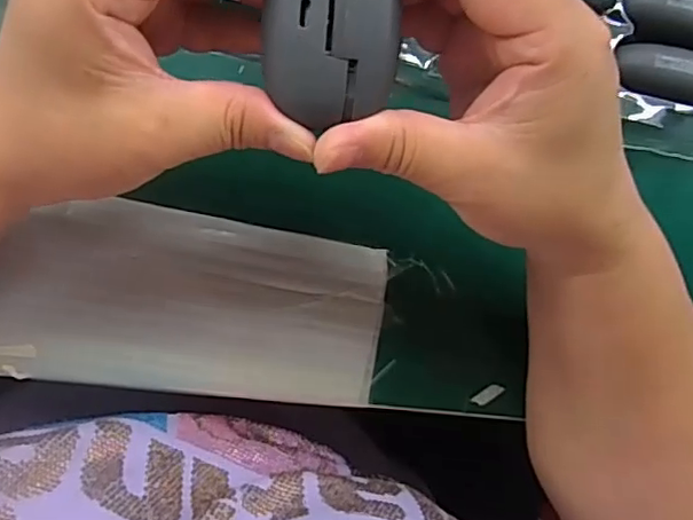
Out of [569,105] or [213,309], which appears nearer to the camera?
[569,105]

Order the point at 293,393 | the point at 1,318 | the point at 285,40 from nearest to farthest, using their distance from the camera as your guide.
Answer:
the point at 285,40 < the point at 1,318 < the point at 293,393

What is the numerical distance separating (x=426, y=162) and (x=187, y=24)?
10.2 centimetres

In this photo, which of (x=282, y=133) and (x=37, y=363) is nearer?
(x=282, y=133)

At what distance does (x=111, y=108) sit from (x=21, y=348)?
15.5cm

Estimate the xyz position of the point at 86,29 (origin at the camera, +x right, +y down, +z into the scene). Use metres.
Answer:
(-0.077, -0.069, 0.188)

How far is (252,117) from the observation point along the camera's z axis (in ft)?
0.712

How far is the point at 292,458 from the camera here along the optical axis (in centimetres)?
33.0

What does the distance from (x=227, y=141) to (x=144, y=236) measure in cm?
11.0

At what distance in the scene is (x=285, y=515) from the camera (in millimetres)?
270

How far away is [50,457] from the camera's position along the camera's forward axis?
0.246m

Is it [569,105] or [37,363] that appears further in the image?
[37,363]

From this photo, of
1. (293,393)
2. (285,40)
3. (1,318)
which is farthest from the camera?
(293,393)

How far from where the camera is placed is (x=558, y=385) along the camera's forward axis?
0.302m

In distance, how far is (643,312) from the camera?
25.9cm

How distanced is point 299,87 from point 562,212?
0.099 meters

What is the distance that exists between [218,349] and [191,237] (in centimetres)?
5.7

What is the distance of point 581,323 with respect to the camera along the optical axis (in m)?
0.271

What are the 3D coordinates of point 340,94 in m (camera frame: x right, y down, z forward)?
(-0.002, -0.055, 0.214)

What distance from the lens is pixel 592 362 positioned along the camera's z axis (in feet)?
0.905

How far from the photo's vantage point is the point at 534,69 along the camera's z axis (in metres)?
0.210

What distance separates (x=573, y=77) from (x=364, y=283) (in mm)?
154

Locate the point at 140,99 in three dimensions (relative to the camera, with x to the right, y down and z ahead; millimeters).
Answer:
(-66, -51, 203)
